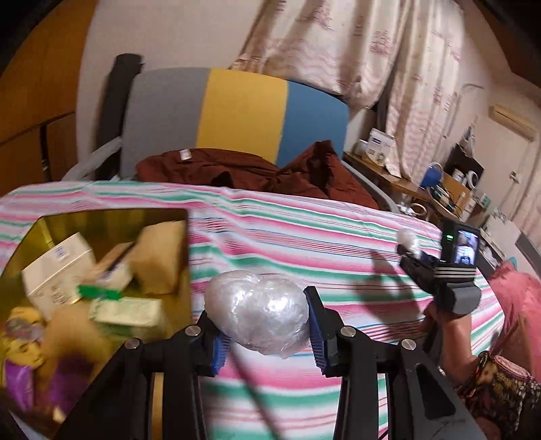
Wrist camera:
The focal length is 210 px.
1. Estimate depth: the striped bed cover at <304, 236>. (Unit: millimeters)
The striped bed cover at <304, 236> appears at a camera distance of 372 mm.
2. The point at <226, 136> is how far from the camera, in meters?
Along the camera's viewing axis, the point at <226, 136> is 0.839 m out.
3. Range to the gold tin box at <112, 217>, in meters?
The range from the camera to the gold tin box at <112, 217> is 0.228 m.
